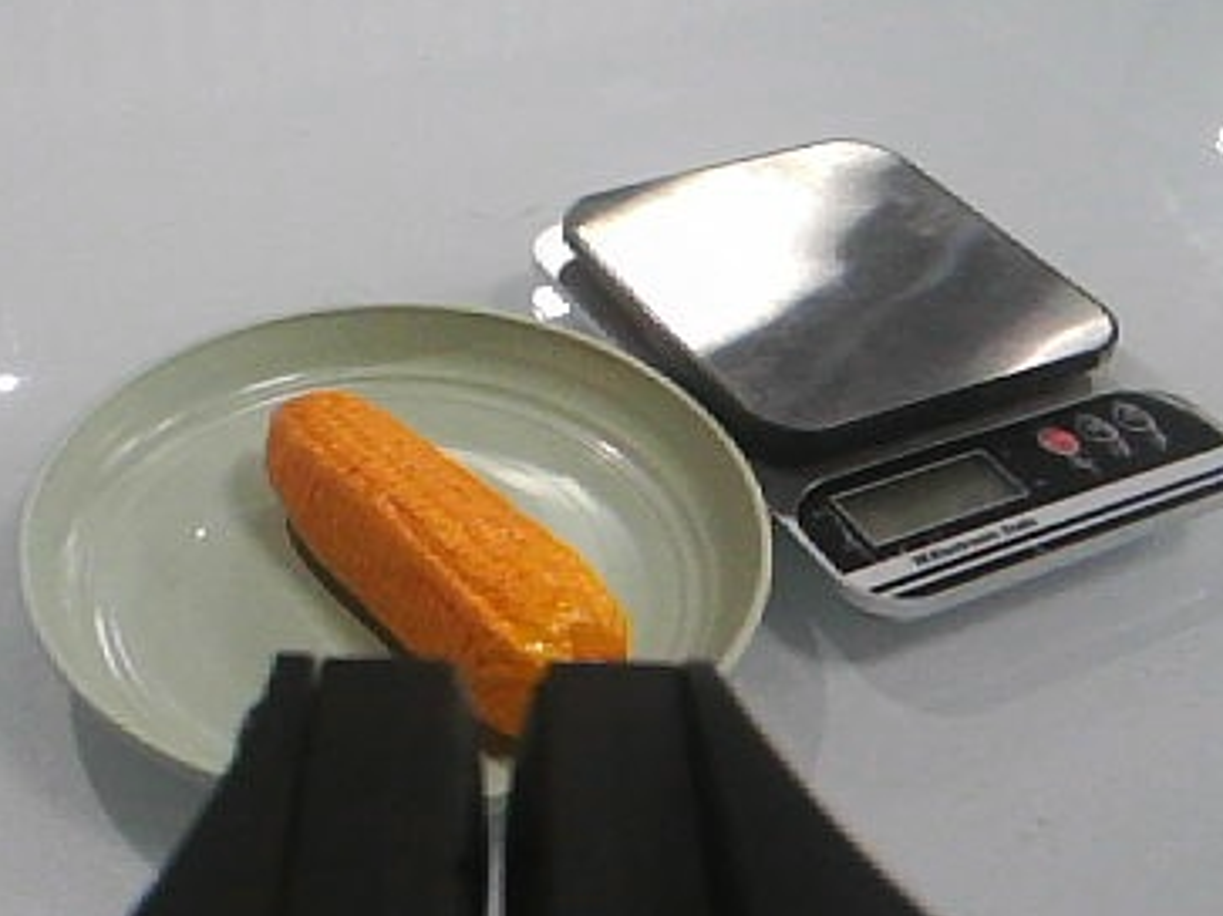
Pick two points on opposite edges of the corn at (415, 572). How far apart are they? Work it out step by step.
Physical size ≈ 4.4 cm
Endpoints: (374, 619), (490, 487)
Apparent size = √((490 - 374)² + (619 - 487)²) = 176 px
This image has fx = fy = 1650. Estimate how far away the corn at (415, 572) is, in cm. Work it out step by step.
Depth = focal length · physical size / apparent size = 1650 · 4.4 / 176 = 41.3 cm
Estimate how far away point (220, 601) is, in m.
0.438
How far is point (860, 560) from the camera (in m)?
0.441
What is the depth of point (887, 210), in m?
0.561
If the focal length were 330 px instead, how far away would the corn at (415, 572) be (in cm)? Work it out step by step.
Depth = focal length · physical size / apparent size = 330 · 4.4 / 176 = 8.3 cm
